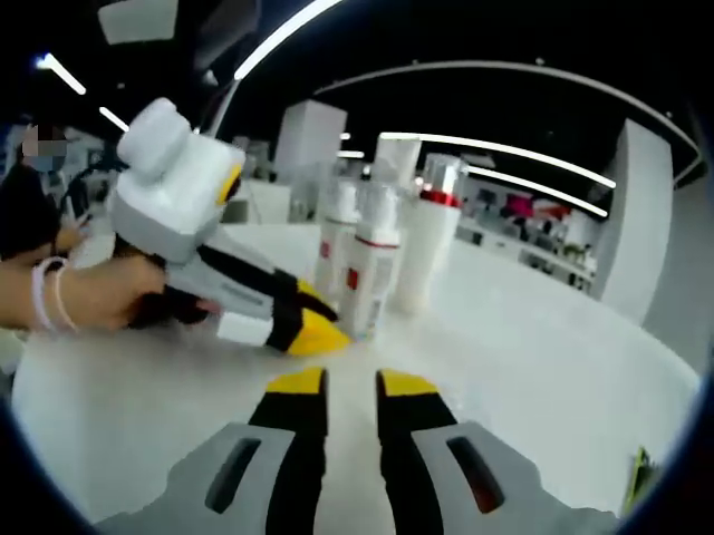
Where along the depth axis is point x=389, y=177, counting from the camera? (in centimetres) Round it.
25 cm.
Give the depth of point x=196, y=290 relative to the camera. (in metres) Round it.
0.11 m.
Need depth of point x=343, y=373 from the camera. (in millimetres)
150 mm.
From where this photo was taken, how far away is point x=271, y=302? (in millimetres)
143 mm.
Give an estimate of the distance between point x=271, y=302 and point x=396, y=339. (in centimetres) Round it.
11 cm.
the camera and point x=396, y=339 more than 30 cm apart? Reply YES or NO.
NO.
